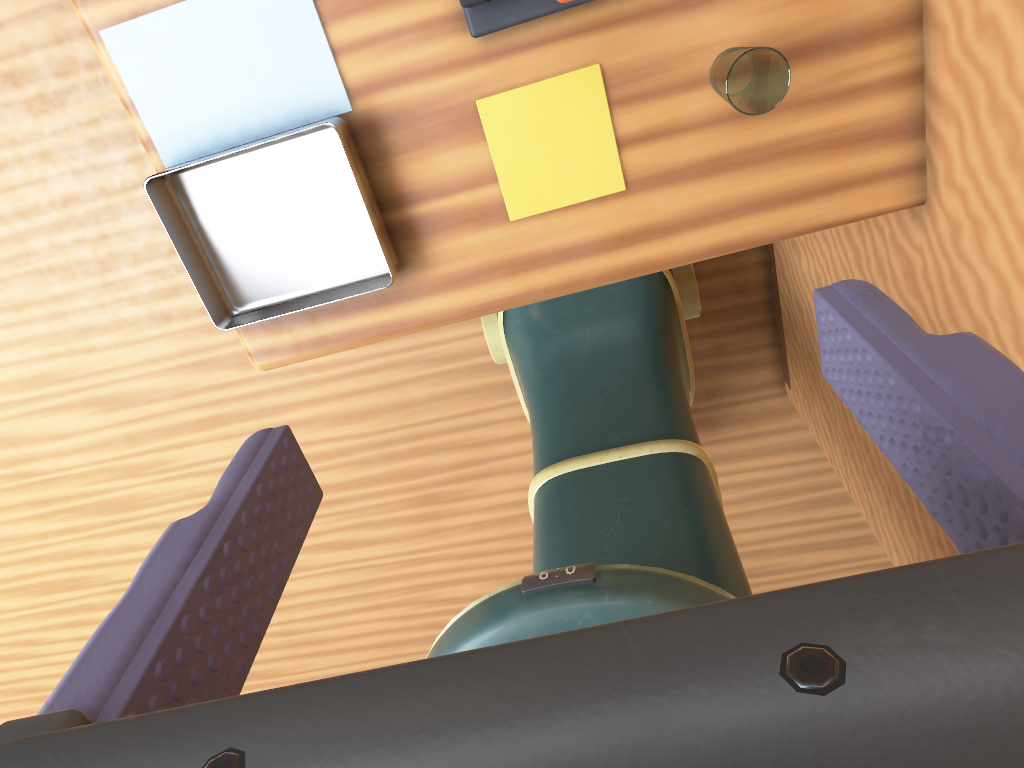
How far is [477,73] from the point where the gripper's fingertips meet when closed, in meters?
0.658

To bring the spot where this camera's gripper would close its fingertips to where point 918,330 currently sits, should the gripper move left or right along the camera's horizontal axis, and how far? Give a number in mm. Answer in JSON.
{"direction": "right", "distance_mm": 58}

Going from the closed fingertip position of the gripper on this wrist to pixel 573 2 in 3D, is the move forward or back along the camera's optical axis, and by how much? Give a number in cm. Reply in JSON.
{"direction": "forward", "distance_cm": 52.2}

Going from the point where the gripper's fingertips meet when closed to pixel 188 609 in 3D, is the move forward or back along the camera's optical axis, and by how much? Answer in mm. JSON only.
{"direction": "back", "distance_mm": 42}

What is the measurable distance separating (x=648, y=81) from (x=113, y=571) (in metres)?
2.079

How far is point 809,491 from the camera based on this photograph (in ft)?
6.146

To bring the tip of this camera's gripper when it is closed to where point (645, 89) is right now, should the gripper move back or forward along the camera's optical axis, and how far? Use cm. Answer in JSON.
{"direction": "forward", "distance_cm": 57.5}

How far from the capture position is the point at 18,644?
2265 mm

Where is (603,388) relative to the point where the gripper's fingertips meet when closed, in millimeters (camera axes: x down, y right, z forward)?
(4, 146, 1053)

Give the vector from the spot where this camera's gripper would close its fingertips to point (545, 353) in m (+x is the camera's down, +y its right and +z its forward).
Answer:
(-0.058, 0.053, 1.147)

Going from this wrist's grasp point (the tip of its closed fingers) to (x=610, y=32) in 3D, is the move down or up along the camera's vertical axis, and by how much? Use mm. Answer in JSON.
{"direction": "up", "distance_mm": 348}

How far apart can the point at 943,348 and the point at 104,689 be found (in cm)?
12.8

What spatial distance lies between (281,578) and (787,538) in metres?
2.010

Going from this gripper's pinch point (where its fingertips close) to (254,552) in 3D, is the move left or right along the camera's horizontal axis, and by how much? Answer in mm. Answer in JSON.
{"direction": "left", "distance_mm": 54}

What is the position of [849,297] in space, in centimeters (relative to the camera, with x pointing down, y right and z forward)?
(-1.6, 6.1, 13.1)

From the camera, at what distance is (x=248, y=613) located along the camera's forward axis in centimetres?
12.4

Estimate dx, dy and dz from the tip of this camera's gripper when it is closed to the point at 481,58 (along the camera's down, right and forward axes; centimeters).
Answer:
(-32.9, -3.8, 56.8)

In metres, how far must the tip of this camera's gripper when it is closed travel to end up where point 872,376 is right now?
0.062

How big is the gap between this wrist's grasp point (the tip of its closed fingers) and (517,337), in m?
1.200

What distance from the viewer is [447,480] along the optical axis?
190.4cm
